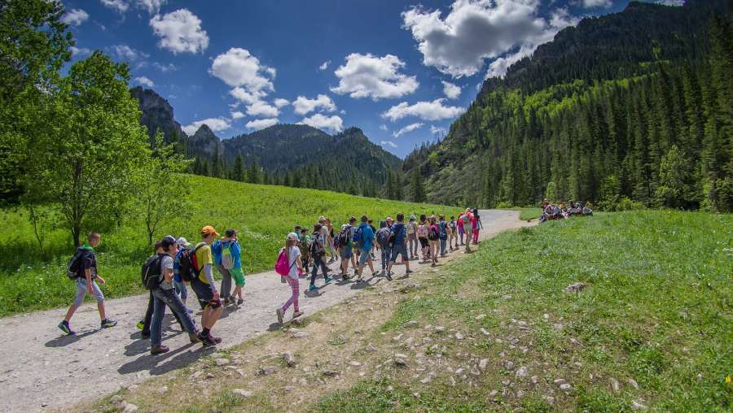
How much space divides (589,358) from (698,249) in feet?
30.8

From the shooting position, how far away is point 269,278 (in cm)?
1595

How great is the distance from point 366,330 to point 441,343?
2.18m

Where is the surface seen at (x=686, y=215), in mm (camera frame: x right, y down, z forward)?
(19298, 516, 19891)

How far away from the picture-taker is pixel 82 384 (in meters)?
6.43

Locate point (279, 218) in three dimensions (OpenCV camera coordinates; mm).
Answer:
(-8572, 1167, 32562)

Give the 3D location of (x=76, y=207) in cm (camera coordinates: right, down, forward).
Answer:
(-1405, 6, 1599)

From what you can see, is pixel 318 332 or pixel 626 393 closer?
pixel 626 393

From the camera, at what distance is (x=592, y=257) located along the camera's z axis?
37.8 ft

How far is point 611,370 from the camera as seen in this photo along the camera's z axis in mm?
5668

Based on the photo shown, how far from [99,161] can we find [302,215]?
20124 mm

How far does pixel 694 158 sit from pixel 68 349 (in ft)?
293

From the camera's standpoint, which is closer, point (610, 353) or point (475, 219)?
point (610, 353)

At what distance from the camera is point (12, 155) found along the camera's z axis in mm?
15406

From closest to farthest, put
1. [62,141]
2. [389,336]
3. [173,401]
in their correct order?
1. [173,401]
2. [389,336]
3. [62,141]

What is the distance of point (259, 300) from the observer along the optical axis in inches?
476

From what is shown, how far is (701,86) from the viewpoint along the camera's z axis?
65875 millimetres

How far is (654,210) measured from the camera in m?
25.0

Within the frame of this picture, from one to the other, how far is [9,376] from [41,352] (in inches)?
47.0

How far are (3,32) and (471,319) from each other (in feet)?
76.7

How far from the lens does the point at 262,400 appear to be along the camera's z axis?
5695mm

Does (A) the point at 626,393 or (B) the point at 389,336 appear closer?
(A) the point at 626,393

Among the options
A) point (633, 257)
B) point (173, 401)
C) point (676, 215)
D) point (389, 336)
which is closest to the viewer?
point (173, 401)
